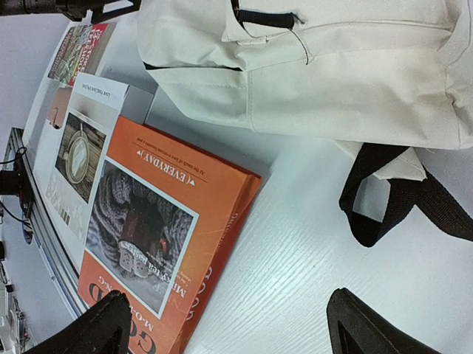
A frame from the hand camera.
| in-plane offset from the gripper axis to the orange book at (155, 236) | left 7.8 cm / down 7.4 cm |
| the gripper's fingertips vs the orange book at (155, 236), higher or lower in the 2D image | lower |
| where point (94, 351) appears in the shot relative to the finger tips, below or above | below |
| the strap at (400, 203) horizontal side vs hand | right |
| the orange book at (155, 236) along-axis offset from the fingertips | 13.1 cm |
